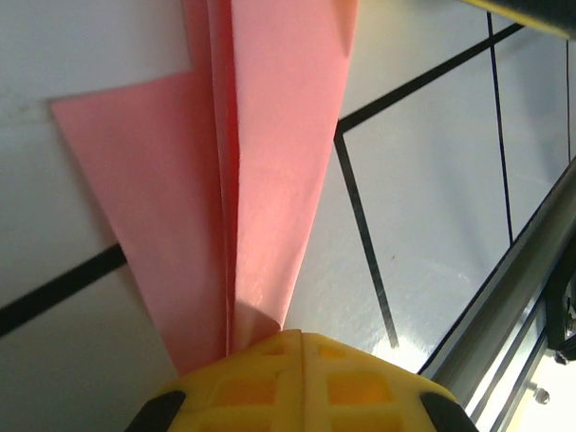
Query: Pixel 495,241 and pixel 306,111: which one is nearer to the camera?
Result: pixel 306,111
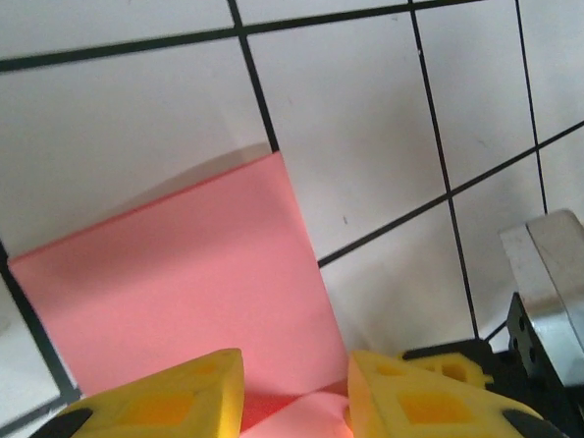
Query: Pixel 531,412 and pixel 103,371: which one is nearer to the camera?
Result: pixel 531,412
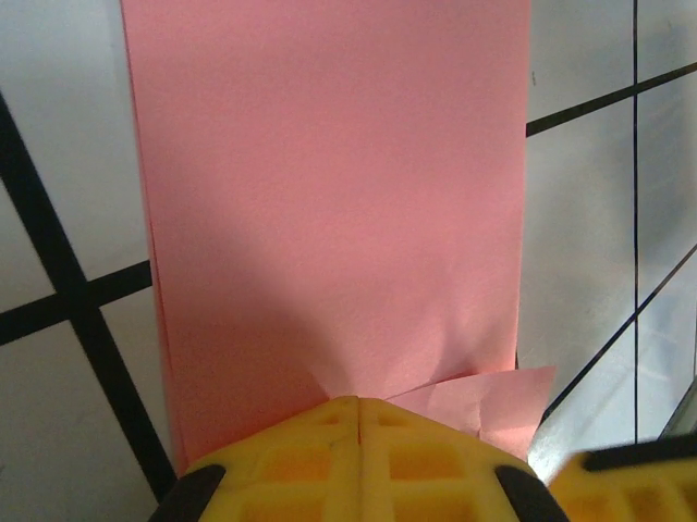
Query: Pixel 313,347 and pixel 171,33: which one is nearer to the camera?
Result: pixel 171,33
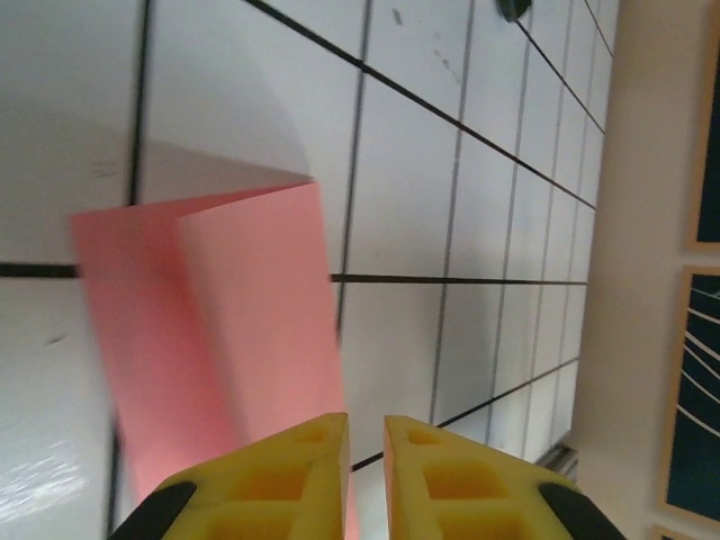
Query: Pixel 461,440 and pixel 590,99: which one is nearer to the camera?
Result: pixel 461,440
